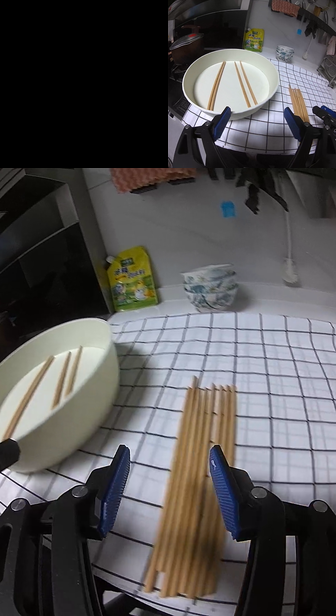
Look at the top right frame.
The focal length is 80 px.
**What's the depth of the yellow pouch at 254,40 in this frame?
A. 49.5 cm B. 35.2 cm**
A

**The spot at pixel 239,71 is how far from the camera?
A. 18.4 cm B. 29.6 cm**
B

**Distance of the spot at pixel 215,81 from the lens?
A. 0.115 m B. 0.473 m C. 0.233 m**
C

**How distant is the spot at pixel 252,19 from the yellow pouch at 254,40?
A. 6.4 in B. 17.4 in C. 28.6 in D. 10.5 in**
A

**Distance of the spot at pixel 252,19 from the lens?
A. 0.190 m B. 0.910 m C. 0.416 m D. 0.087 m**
C

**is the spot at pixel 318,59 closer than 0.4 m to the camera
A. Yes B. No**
B

